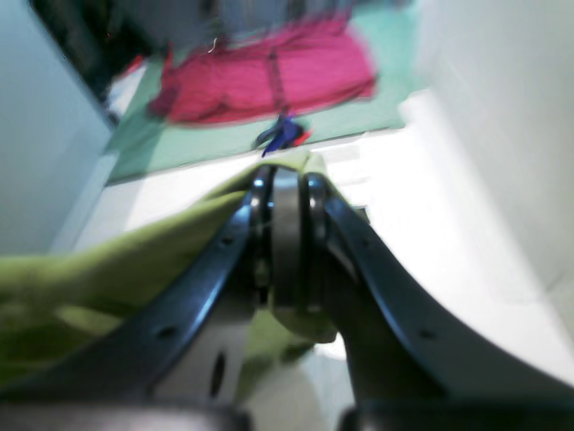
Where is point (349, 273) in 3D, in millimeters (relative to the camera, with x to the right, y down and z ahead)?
(15, 14, 77)

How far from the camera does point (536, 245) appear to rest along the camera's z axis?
471mm

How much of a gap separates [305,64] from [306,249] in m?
1.036

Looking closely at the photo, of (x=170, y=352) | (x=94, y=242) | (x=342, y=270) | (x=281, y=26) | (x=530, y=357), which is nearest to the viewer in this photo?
(x=170, y=352)

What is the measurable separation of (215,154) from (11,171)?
420 millimetres

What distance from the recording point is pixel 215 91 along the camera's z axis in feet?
3.367

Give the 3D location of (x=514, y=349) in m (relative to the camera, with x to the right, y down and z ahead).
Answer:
(0.303, 0.179, 0.425)

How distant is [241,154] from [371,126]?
31.5 cm

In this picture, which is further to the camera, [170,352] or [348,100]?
[348,100]

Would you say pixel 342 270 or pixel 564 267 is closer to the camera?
pixel 342 270

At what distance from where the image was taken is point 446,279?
505 mm

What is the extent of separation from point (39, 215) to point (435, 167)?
2.792ft

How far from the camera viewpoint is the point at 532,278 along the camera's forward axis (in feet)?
1.564

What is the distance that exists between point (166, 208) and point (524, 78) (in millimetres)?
692

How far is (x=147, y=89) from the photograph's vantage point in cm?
114.9

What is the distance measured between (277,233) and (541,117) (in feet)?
1.644

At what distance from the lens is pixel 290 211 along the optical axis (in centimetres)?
9.3

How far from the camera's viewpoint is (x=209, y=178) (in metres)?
0.772

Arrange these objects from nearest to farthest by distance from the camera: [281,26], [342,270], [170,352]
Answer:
[170,352] < [342,270] < [281,26]

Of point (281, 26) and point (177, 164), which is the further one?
point (281, 26)

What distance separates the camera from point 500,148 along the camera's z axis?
0.525m

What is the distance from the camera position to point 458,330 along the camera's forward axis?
0.187ft

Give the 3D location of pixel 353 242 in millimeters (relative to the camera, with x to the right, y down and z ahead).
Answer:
(17, 7, 81)
